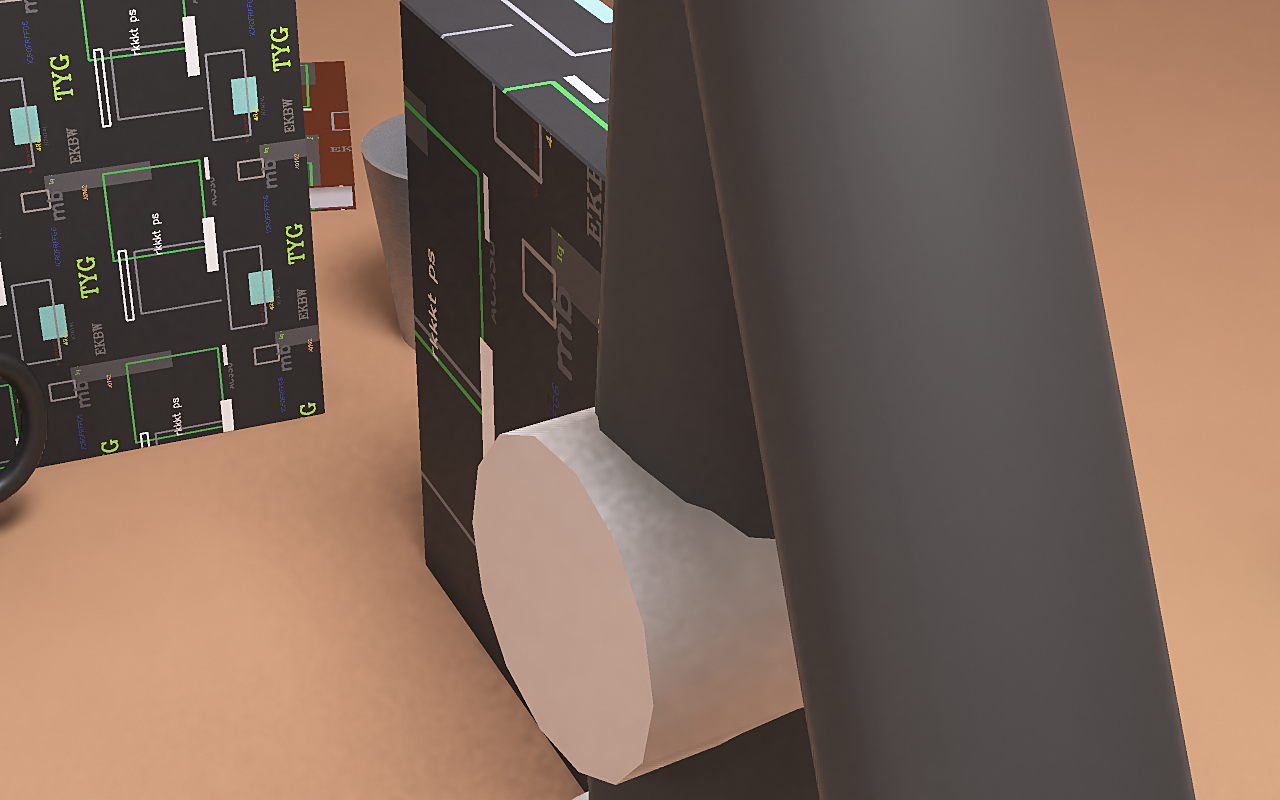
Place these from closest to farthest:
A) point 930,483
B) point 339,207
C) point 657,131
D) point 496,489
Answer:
point 930,483, point 657,131, point 496,489, point 339,207

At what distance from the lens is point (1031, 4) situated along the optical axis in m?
0.394

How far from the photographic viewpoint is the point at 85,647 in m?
0.754

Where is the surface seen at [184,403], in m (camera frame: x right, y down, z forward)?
(-0.186, 0.001, 0.870)

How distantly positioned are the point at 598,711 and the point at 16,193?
394 mm

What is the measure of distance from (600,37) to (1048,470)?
0.323m

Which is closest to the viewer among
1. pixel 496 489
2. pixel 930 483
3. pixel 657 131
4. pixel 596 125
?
pixel 930 483

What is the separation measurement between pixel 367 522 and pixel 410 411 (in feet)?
0.284

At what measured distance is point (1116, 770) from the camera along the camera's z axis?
373 millimetres

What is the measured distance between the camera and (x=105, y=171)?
0.810m

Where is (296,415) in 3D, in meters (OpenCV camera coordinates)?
(-0.144, 0.007, 0.893)

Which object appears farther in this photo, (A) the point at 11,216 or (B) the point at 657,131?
(A) the point at 11,216

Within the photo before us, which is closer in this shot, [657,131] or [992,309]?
[992,309]

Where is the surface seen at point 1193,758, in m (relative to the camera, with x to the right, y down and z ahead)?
(0.184, 0.119, 0.709)

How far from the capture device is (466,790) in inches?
27.17

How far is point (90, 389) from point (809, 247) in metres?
0.529

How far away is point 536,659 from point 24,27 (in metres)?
0.364

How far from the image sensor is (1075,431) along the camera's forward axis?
38.1 cm

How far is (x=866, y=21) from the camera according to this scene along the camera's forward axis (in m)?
0.381

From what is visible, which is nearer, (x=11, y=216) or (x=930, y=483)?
(x=930, y=483)

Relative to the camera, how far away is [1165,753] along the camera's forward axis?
15.03 inches

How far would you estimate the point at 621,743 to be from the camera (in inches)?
20.03

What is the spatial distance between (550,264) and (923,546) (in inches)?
10.36
